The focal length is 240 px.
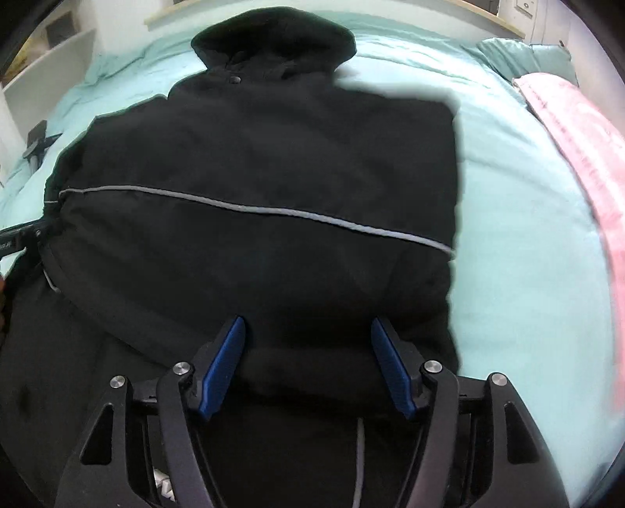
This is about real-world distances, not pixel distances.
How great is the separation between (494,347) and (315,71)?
313 mm

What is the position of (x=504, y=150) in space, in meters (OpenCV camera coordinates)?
(0.214, -0.128, 0.188)

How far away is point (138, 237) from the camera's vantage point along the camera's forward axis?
0.13 meters

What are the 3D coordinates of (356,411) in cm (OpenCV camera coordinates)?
(2.1, 7.3, 10.3)

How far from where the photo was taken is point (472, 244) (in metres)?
0.16

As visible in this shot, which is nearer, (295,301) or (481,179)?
(295,301)

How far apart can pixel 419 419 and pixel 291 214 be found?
0.11 meters

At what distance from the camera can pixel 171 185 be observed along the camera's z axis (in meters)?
0.14

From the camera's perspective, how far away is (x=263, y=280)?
0.390 feet

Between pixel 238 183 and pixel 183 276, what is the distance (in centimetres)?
6.6

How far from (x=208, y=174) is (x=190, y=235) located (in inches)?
1.75

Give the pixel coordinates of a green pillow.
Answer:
[524, 55]

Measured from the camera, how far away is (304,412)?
0.11 metres

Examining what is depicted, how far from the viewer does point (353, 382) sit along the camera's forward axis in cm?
10.6

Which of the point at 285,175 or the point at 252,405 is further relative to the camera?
the point at 285,175

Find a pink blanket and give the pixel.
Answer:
(578, 129)

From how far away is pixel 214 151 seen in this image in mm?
151

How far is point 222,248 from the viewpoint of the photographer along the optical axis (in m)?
0.13
